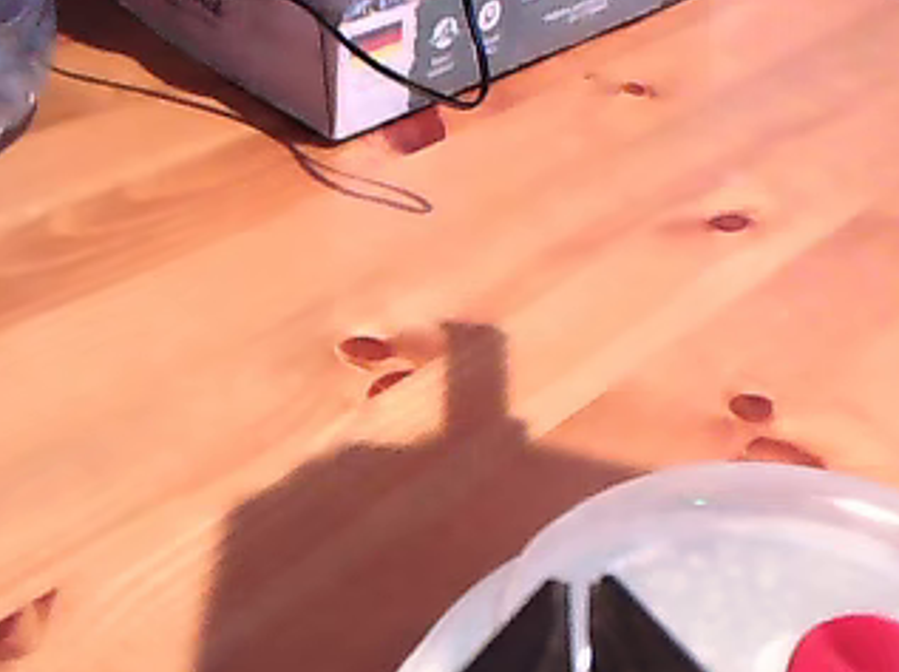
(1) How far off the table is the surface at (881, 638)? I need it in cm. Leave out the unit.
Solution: 8.6
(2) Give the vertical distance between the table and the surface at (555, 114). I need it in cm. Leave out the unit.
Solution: 0.0
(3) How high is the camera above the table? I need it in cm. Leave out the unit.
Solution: 28.8
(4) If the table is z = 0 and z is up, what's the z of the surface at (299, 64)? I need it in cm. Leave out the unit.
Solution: 3.0
